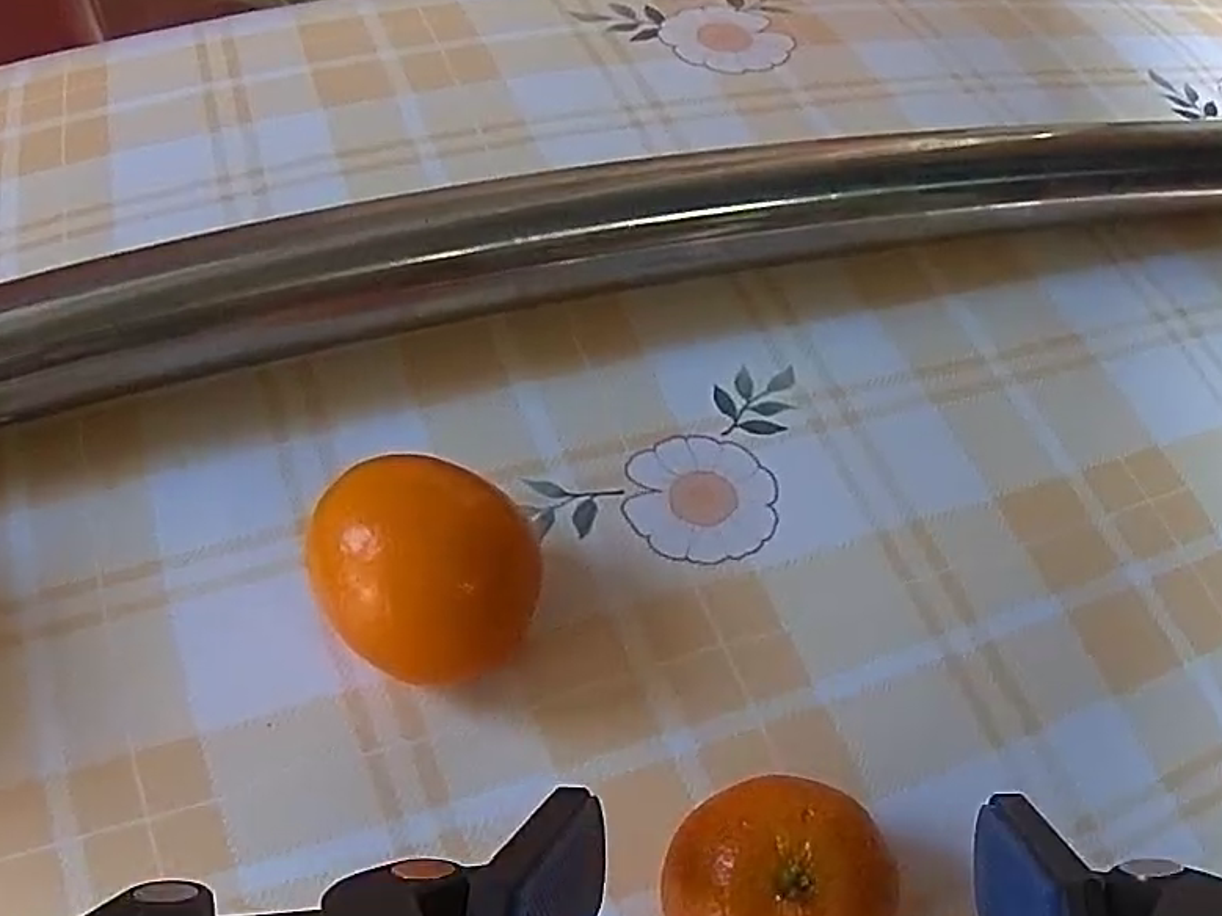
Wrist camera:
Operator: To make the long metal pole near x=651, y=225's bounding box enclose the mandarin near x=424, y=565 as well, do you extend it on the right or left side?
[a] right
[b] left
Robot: b
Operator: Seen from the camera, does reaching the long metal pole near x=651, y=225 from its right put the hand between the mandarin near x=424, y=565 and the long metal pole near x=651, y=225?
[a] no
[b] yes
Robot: a
